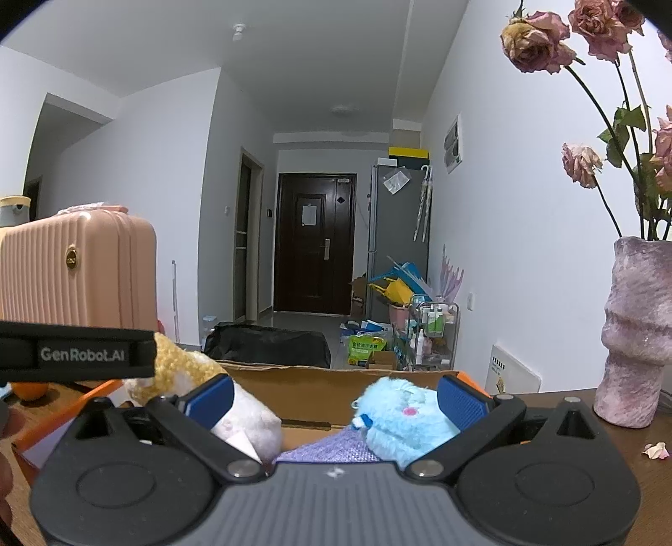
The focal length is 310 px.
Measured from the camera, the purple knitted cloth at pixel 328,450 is 0.2 meters away.
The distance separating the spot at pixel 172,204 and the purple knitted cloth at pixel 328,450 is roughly 2.9 meters.
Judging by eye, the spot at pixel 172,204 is 2.4 meters from the camera.
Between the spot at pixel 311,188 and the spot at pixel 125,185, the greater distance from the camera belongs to the spot at pixel 311,188.
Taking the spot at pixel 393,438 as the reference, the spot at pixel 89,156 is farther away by 2.3 meters.
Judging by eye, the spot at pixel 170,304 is 2.6 meters from the camera.
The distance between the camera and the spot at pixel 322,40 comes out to 1.9 meters.
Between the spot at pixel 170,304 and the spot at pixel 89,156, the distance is 2.1 meters.
